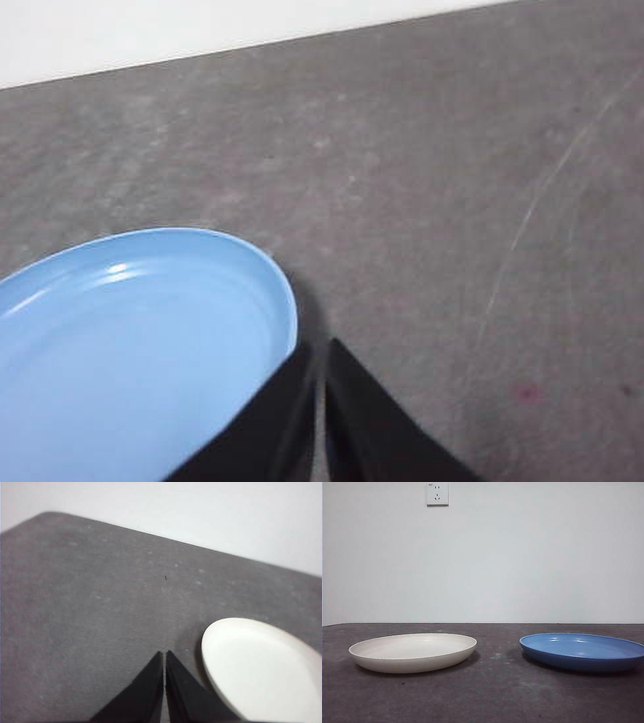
fingertip centering move for the blue plate at (96,379): left: 4in and down: 4in
measured depth of the blue plate at (96,379): 11in
